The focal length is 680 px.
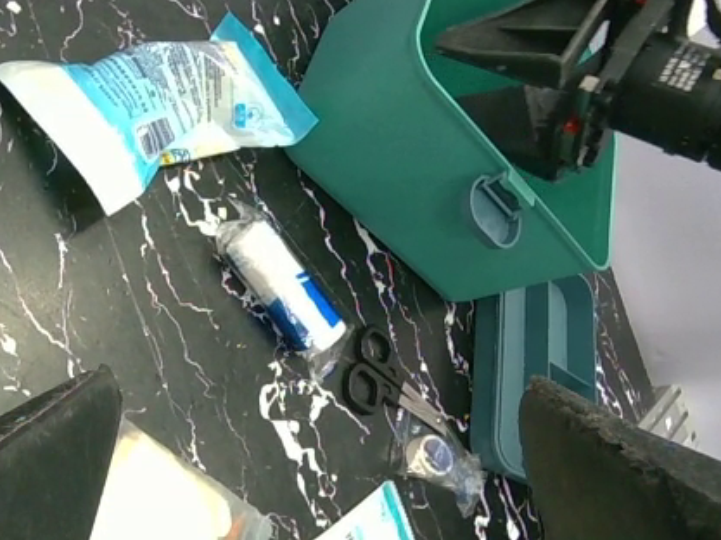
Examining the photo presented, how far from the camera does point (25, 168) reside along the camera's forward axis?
318 mm

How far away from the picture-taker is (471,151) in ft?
1.298

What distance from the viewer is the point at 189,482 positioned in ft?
1.014

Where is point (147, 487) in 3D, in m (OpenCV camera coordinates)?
(-0.094, 0.096, 0.289)

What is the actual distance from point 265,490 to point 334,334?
9.7 centimetres

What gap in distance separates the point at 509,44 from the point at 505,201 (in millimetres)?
91

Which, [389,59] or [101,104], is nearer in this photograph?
[101,104]

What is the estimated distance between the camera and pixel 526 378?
589mm

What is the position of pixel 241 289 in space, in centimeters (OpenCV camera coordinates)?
(-7.0, 1.2, 39.5)

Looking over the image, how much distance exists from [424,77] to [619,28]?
0.110 m

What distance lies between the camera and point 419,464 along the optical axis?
446mm

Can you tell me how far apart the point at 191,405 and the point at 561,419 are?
0.263 metres

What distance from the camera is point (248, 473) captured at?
1.198 feet

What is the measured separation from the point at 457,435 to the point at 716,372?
45.2cm

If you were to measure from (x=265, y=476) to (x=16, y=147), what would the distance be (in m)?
0.214

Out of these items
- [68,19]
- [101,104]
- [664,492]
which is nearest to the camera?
[664,492]

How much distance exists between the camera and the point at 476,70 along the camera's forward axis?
1.767 feet

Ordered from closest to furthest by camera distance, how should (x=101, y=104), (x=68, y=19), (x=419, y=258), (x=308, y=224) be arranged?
1. (x=101, y=104)
2. (x=68, y=19)
3. (x=308, y=224)
4. (x=419, y=258)

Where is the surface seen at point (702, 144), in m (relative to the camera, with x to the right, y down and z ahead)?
(0.181, -0.066, 0.370)

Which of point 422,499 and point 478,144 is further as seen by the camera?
point 422,499

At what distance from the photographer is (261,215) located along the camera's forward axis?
420 mm

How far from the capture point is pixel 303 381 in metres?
0.412
